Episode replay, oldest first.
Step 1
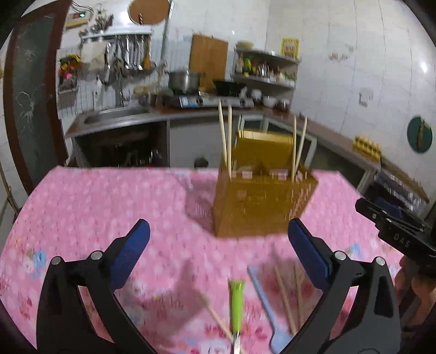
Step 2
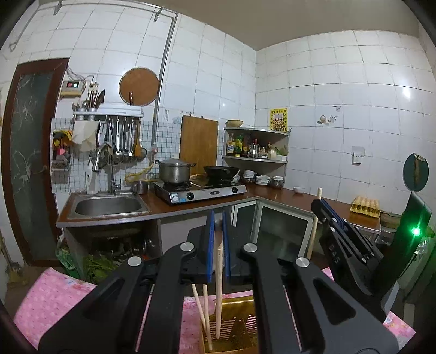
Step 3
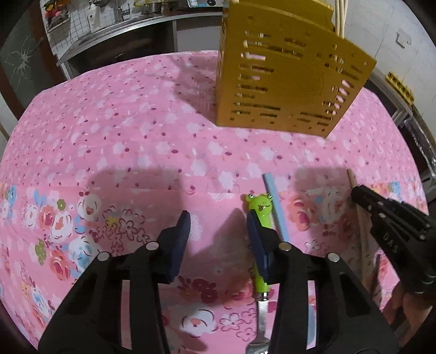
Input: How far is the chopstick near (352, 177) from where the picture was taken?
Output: approx. 0.163 meters
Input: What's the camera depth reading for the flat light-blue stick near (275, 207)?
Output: approx. 0.139 meters
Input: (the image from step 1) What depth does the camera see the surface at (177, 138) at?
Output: approx. 1.084 meters
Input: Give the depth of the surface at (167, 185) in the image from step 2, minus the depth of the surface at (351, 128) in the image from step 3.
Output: 1.011 meters
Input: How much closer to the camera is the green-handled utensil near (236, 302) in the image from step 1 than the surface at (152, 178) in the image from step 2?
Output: 1.227 meters
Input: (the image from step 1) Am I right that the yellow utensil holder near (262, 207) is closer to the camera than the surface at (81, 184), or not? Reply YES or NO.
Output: YES
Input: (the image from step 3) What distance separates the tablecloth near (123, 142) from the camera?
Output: approx. 0.158 meters
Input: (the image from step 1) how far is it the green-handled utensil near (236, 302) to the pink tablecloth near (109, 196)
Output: approx. 0.318 meters
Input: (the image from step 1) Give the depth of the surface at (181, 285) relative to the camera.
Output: approx. 0.195 meters
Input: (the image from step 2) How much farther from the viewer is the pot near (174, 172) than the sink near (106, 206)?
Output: approx. 0.288 meters
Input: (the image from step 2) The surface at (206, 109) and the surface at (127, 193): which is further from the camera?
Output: the surface at (206, 109)
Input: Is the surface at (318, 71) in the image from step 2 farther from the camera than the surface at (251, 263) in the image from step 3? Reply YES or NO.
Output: YES
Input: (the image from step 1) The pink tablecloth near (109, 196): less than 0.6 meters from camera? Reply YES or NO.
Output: YES
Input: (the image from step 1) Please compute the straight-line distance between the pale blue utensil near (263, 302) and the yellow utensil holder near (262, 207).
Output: approx. 0.147 meters
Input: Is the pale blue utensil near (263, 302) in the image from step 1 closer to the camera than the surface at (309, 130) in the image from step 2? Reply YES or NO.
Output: YES
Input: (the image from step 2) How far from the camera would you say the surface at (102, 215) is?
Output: approx. 0.747 meters
